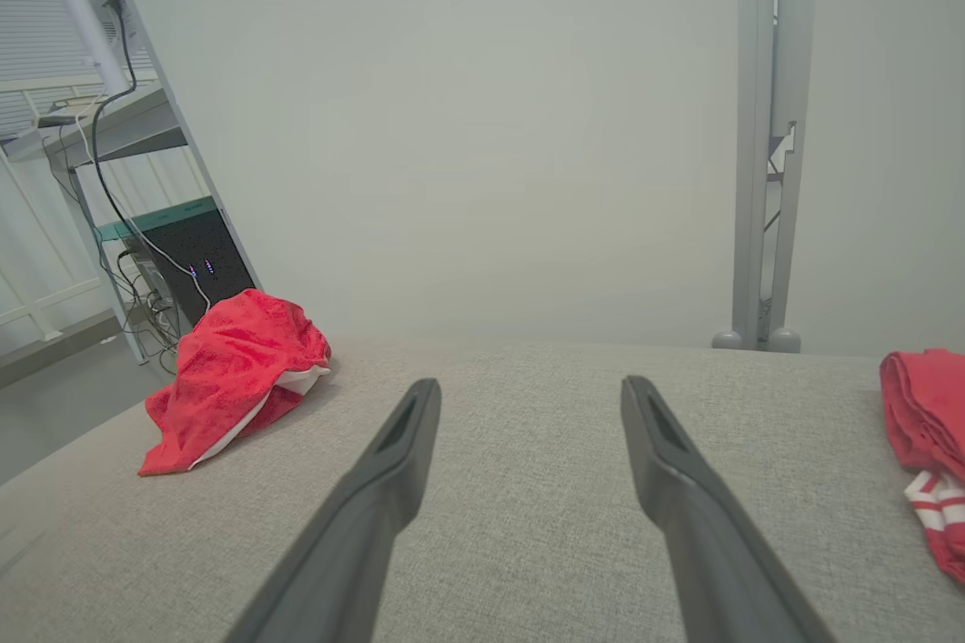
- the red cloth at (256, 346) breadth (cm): 9.2
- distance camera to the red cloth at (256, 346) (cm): 36.6
